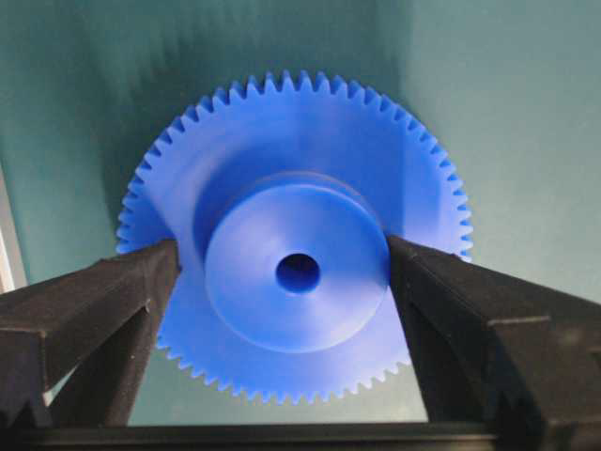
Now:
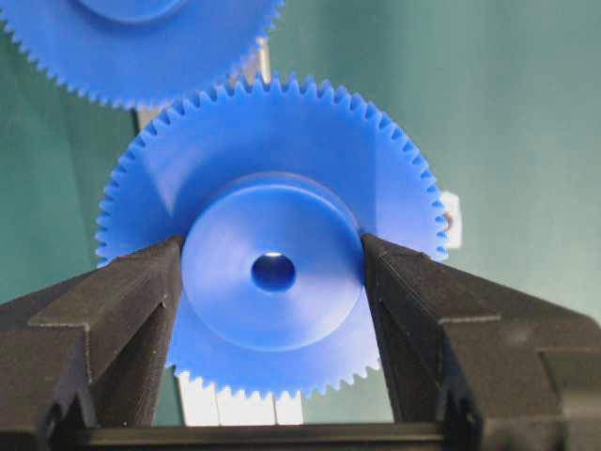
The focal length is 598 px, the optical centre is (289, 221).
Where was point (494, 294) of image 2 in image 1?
on the gripper
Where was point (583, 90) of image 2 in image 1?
[532, 24]
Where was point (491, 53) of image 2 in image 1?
out of view
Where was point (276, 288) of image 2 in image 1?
moved
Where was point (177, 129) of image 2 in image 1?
moved
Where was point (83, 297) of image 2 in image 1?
on the gripper
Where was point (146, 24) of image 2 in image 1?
out of view
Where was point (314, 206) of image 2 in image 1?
moved
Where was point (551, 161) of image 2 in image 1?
[473, 145]
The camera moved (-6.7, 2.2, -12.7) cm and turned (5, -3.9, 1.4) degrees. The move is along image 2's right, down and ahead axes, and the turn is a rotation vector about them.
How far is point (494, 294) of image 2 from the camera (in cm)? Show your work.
In image 1: it moves with the camera, so can't triangulate
Estimated depth ≈ 11.0 cm
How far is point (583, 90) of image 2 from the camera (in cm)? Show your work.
In image 1: (532, 24)
Lens distortion: small
Without the rotation = (532, 24) rotated by (-5, 3.9, -1.4) degrees = (570, 69)
Disparity in y = 69 − 90 = -21 px
Pixels from centre = 69 − 221 = -152 px
Depth = (focal length × move down − pixels from centre × move ahead) / disparity = (598 × 2.2 − (-152) × (-12.7)) / (-21) = (1315.6 − 1930.4) / (-21) = -614.8 / (-21) = 29.3 cm
